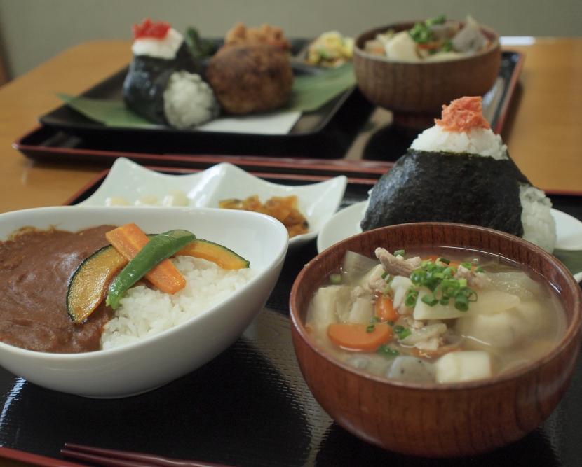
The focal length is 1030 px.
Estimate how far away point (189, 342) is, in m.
0.50
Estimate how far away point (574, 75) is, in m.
0.91
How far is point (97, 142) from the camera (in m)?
0.86
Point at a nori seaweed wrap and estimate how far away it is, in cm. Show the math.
Location: (461, 182)
Endpoints: (393, 168), (550, 201)
Apparent span = √((550 − 393)² + (201 − 168)²) = 160 px
Physical span ≈ 8.9 cm
Depth = focal length × physical span / apparent span = 1030 × 8.9 / 160 = 57.3 cm
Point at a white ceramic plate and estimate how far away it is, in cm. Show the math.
Location: (219, 189)
Endpoints: (104, 180), (339, 201)
Apparent span = √((339 − 104)² + (201 − 180)²) = 236 px
Physical span ≈ 16.0 cm
Depth = focal length × physical span / apparent span = 1030 × 16.0 / 236 = 69.8 cm
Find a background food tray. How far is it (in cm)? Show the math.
Location: (298, 142)
Endpoints: (14, 145), (508, 110)
Apparent span = √((508 − 14)² + (145 − 110)²) = 495 px
Physical span ≈ 40.3 cm
Depth = focal length × physical span / apparent span = 1030 × 40.3 / 495 = 83.9 cm
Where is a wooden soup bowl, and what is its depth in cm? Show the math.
Location: (423, 75)
Endpoints: (356, 78), (498, 73)
Apparent span = √((498 − 356)² + (78 − 73)²) = 142 px
Physical span ≈ 10.6 cm
Depth = focal length × physical span / apparent span = 1030 × 10.6 / 142 = 76.9 cm
